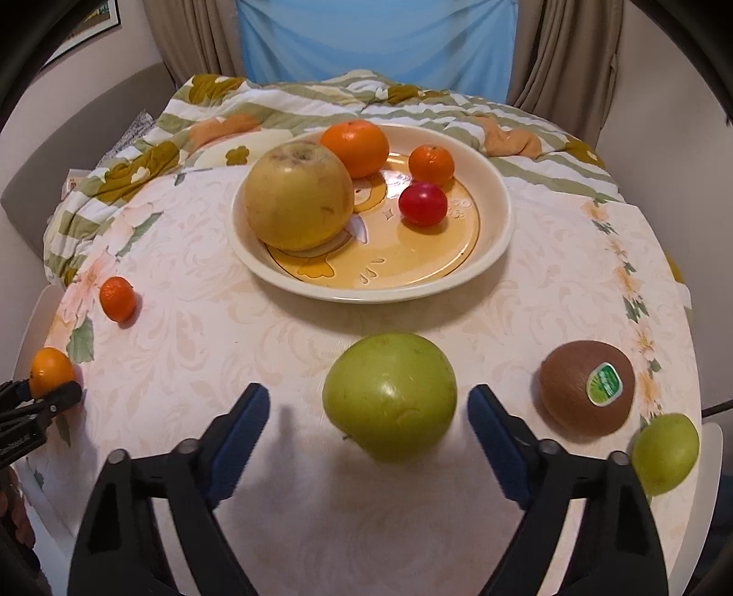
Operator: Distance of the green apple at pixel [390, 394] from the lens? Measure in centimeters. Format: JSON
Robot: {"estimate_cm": 9.3}
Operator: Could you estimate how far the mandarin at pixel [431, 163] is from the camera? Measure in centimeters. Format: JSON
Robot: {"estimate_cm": 19.1}
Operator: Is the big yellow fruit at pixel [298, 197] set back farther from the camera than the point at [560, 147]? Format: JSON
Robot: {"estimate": false}
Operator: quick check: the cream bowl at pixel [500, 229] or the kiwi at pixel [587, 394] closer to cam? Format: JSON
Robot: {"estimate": "kiwi"}
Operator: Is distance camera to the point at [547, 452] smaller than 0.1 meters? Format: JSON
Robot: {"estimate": true}
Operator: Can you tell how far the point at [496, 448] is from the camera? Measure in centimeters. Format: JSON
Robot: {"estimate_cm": 8.0}
